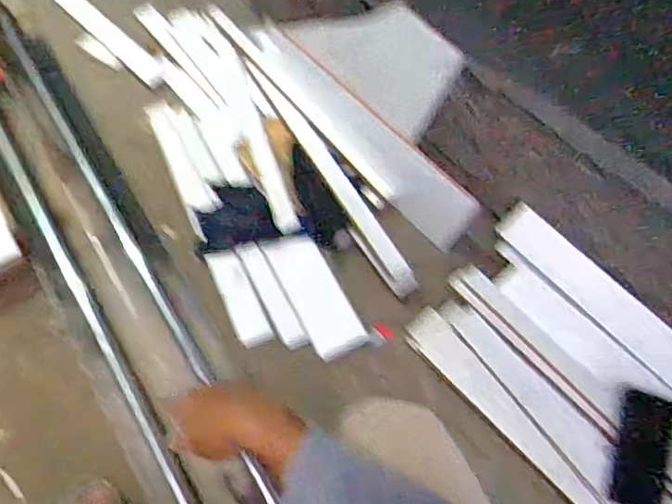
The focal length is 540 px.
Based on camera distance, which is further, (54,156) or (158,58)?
(158,58)

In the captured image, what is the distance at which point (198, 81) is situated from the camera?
3.514 ft

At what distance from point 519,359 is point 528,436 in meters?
0.118

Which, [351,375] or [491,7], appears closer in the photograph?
[491,7]

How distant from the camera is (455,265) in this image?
939mm

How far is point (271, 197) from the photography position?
3.093ft

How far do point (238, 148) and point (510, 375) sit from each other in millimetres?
605

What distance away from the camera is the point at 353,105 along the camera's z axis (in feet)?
3.312

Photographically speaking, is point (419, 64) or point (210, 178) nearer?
point (419, 64)

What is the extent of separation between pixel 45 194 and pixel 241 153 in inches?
13.88

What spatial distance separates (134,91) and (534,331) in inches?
34.90

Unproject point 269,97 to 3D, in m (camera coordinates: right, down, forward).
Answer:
(-0.128, -0.295, 1.023)

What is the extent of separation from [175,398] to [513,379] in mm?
530

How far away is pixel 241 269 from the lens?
36.39 inches

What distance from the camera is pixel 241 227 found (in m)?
0.942

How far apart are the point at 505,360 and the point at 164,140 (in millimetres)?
729

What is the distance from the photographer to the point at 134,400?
731 millimetres

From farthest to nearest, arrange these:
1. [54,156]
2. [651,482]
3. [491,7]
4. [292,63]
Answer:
[292,63]
[54,156]
[651,482]
[491,7]

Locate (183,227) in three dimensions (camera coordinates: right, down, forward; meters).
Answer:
(-0.273, -0.043, 0.943)

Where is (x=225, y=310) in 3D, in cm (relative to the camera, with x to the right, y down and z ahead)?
(-18.8, 9.8, 89.7)

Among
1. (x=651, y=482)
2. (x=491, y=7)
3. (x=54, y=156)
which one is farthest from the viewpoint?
(x=54, y=156)

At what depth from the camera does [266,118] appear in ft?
3.285

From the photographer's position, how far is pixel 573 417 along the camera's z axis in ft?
2.772
